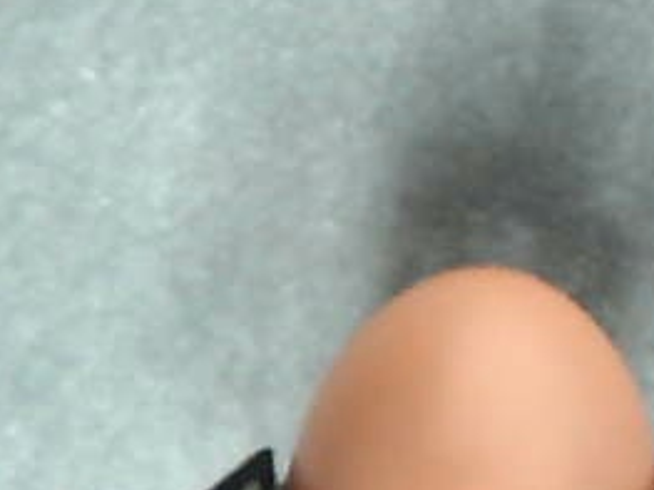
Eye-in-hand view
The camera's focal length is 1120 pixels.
Would you say pixel (506,327) or pixel (175,95) is farther from the camera? Use a full sentence.
Given pixel (506,327) and pixel (175,95), the farther one from the lens is pixel (175,95).
Determine whether pixel (287,78) is positioned at a distance of less than 27cm from the camera. Answer yes or no.
Yes.
Find how much deeper pixel (607,152) is than pixel (533,309) in this image. Use a full sentence.
Relative to pixel (533,309), pixel (607,152) is further back by 2cm.
Compute the depth of pixel (28,351) in camera coordinates. Use a full sentence.
Pixel (28,351) appears at a camera distance of 16cm.
How far off is pixel (620,429) from whoever took this picture? Use a full sentence.
The camera is separated from pixel (620,429) by 11cm.
